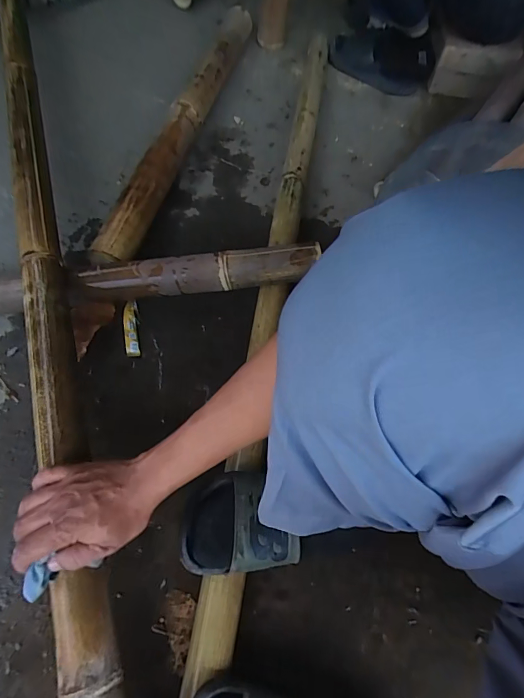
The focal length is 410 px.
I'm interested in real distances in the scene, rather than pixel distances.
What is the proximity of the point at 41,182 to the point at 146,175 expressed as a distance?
207 millimetres

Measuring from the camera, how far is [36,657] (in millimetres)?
509

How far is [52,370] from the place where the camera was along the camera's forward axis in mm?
555

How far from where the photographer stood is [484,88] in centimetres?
122.2

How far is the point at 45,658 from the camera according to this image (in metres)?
0.51

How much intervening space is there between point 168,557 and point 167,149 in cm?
80.1

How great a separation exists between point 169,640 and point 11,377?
0.48 meters

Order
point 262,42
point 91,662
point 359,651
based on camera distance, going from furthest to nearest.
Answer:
point 262,42 > point 359,651 > point 91,662

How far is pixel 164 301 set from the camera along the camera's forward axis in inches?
29.52

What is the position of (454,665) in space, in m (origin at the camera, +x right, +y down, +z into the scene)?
(0.245, 0.403, 0.524)

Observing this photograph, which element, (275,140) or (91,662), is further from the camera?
(275,140)

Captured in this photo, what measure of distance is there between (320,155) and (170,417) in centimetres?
79.0

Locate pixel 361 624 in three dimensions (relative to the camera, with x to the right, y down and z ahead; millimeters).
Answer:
(131, 364, 544)

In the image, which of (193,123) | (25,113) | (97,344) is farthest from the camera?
(193,123)

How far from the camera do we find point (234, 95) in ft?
3.90

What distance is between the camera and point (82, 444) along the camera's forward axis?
0.51 metres

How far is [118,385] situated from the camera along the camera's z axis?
2.286 ft

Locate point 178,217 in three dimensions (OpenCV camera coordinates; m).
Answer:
(-0.186, -0.294, 0.924)

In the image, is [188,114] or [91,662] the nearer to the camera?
[91,662]

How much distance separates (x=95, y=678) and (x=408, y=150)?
3.940 ft

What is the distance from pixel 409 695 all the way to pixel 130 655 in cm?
35.3

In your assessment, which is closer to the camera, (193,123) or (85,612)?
(85,612)

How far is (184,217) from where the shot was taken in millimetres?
925
